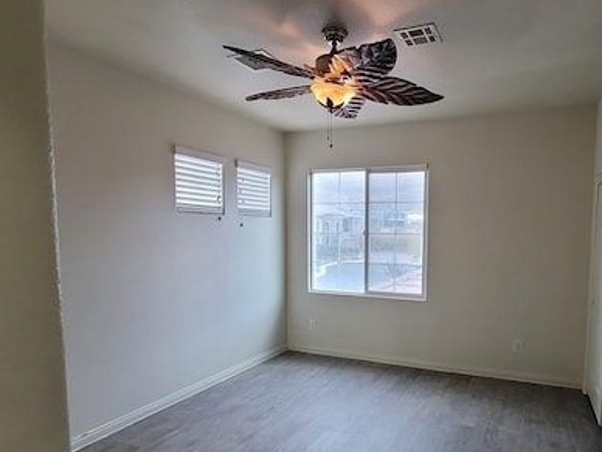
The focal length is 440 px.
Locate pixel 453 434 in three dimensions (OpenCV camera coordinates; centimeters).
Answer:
(117, 159, 305)

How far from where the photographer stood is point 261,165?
513 cm

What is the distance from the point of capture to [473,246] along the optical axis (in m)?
4.33

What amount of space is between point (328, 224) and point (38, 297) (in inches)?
185

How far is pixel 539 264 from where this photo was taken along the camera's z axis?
13.1ft

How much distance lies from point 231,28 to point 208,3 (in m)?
0.26

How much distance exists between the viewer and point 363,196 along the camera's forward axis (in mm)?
5046

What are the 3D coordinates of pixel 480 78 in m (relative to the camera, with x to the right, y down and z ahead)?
(1.40, -1.14, 3.31)

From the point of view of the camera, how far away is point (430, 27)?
2550 mm

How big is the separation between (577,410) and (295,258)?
3479 millimetres

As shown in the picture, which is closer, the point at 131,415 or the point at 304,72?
the point at 304,72

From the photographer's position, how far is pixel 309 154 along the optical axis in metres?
5.37

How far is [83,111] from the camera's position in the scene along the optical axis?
3.37m

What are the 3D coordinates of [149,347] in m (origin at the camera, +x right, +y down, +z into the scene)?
(-1.22, 1.02, 3.79)

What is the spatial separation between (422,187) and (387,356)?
77.6 inches

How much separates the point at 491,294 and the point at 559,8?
9.16 feet

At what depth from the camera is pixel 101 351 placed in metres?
3.41

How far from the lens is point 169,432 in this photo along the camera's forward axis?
3.38m

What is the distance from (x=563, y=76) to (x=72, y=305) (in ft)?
12.9

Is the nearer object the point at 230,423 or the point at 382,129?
the point at 230,423

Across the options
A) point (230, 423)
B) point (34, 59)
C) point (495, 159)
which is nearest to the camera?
point (34, 59)

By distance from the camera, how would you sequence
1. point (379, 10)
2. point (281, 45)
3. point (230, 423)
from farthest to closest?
point (230, 423)
point (281, 45)
point (379, 10)

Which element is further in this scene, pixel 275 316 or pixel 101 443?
pixel 275 316
